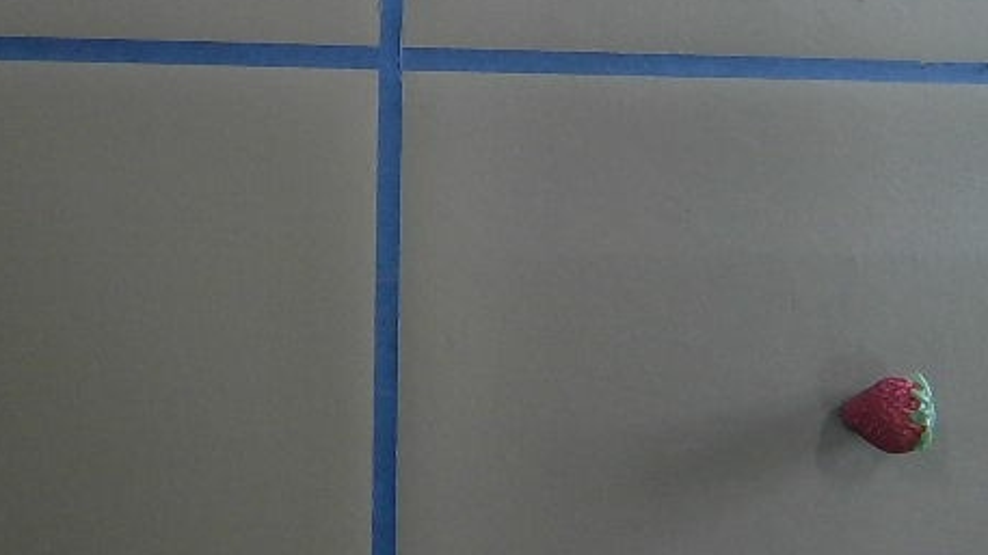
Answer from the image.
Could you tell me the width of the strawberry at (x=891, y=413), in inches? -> 1.4 in
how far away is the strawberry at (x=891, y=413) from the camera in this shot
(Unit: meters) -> 0.410 m
